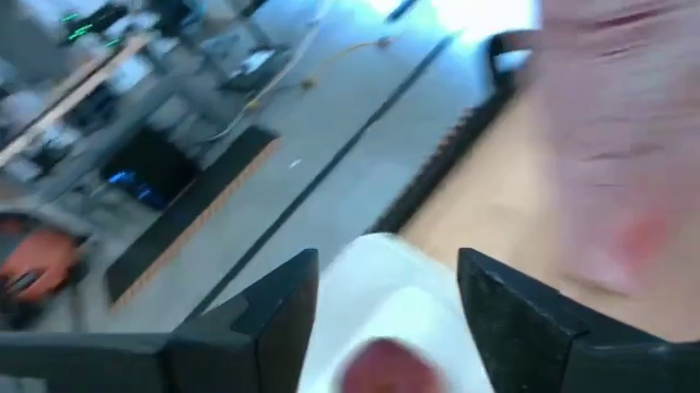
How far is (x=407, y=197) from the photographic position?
377mm

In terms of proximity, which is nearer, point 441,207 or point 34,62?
point 441,207

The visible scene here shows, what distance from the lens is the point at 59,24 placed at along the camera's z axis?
7.818ft

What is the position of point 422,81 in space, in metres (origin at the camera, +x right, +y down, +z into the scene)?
(0.373, -0.640, 1.899)

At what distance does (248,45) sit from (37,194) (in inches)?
78.46

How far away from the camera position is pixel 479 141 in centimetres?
38.8

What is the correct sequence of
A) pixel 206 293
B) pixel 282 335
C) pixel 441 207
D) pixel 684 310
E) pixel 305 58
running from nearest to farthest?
1. pixel 282 335
2. pixel 684 310
3. pixel 441 207
4. pixel 206 293
5. pixel 305 58

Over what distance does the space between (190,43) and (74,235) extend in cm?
173.8

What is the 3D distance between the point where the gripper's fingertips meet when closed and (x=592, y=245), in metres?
0.209

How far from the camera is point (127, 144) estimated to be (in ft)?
7.309

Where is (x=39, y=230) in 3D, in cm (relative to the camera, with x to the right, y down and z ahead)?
(-211.3, 20.7, 236.0)

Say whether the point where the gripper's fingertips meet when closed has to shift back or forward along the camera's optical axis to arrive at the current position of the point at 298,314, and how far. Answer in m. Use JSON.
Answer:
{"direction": "back", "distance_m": 0.028}

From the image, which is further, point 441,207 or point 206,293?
point 206,293

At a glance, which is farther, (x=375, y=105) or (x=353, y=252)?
(x=375, y=105)

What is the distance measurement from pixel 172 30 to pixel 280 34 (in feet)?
2.951

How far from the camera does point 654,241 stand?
25.3cm

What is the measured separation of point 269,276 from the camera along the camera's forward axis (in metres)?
0.083

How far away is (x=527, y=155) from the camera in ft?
1.149

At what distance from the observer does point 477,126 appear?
39.0 centimetres

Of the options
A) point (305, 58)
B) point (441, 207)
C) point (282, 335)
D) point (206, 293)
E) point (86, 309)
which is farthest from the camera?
point (305, 58)

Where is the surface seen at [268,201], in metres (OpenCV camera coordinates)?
(-0.460, 0.007, 1.922)

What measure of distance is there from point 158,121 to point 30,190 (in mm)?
881

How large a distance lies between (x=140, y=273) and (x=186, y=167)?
0.782m

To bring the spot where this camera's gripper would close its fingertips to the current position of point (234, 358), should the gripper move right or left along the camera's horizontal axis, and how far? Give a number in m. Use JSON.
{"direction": "left", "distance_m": 0.027}

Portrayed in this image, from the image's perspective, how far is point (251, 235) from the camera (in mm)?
1823

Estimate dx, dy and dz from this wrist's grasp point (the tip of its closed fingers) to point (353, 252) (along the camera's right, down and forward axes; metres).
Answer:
(-0.010, 0.023, 0.172)

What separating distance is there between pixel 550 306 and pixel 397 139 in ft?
5.581
